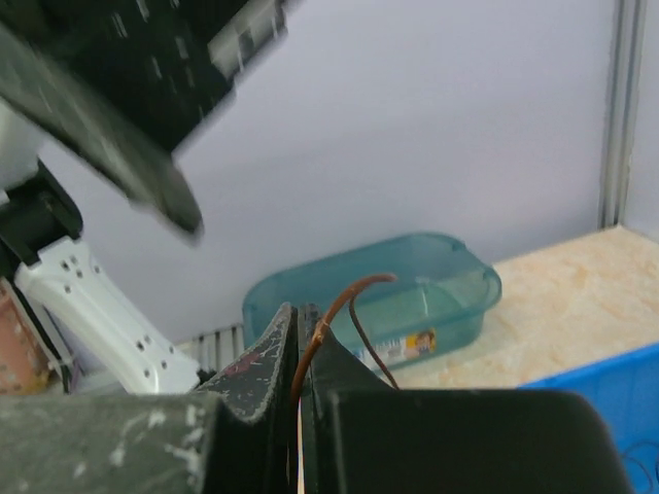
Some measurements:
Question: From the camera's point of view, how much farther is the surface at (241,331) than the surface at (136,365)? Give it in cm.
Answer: 35.8 cm

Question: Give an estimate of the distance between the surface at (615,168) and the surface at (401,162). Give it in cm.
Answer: 40.6 cm

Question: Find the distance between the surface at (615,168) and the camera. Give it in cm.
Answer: 81.8 cm

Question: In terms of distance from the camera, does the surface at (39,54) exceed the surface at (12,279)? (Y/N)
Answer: N

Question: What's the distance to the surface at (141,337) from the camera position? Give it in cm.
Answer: 43.4 cm

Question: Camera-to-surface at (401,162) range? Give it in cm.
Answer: 74.0 cm

